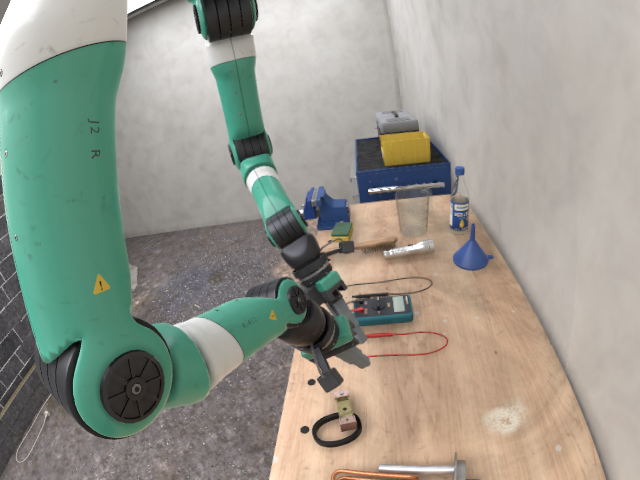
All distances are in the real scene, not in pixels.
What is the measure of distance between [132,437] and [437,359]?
1.761 meters

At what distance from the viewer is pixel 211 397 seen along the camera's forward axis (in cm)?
165.6

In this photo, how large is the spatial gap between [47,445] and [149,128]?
3.191 metres

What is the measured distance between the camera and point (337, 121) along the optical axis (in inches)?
118.27

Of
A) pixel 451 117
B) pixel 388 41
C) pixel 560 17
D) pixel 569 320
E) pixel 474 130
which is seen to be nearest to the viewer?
pixel 560 17

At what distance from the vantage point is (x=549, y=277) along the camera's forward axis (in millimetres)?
622

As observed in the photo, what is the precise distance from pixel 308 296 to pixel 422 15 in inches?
61.71

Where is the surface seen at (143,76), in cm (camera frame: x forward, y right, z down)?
(286.1, -189.5, -175.5)

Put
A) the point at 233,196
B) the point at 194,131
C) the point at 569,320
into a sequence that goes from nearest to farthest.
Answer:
the point at 569,320, the point at 194,131, the point at 233,196

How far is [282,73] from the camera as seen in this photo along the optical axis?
2.803 m

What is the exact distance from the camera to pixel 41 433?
54.25 inches

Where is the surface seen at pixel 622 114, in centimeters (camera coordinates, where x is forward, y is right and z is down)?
(30.9, 44.5, -18.5)

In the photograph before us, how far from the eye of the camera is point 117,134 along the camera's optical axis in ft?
10.570

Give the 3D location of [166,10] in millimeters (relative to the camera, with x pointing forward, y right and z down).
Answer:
(2485, -1550, -2318)

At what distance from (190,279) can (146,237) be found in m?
1.565

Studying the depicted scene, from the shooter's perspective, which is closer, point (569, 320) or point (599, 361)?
point (599, 361)

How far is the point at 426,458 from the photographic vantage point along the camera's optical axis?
0.470 m

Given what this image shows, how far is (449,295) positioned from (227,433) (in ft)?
4.369

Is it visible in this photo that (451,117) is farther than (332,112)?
No

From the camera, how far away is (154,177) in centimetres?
347.9

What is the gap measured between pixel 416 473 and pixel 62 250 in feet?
1.826

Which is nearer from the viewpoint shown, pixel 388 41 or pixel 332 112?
pixel 388 41

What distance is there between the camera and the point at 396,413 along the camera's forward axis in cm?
56.7
